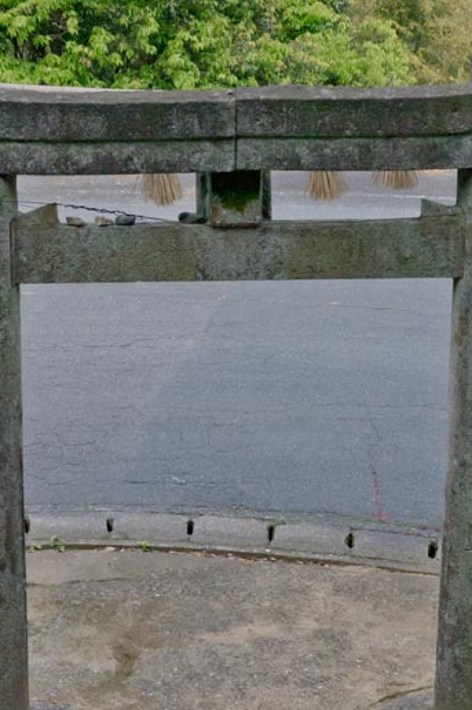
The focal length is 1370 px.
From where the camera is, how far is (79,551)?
6.45 metres

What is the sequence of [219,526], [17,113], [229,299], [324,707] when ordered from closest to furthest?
[17,113]
[324,707]
[219,526]
[229,299]

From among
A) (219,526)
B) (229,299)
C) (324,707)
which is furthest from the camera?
(229,299)

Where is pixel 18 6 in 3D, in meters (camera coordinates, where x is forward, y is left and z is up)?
(14.85, 2.39, 3.83)

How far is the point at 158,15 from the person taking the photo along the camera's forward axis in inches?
602

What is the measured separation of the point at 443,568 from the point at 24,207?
7.92m

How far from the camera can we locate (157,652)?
5.53 m

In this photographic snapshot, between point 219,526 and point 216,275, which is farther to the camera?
point 219,526

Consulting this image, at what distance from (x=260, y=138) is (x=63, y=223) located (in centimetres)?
73

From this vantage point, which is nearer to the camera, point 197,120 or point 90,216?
point 197,120

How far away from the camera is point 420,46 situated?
2238cm

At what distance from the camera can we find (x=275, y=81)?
55.9 feet

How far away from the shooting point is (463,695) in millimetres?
4812

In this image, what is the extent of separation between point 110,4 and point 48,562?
32.9 feet

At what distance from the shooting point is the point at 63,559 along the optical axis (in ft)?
20.9

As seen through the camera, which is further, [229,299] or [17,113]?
[229,299]

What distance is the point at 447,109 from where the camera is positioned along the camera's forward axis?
4.27 meters

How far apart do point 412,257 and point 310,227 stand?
13.9 inches

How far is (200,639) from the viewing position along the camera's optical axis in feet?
18.5

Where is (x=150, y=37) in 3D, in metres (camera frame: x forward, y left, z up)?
(15.37, 0.97, 3.60)

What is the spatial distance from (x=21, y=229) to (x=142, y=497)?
3.15m

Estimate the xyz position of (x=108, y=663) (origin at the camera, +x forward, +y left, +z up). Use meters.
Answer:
(5.46, 0.50, -1.20)

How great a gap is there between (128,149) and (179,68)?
11.4m
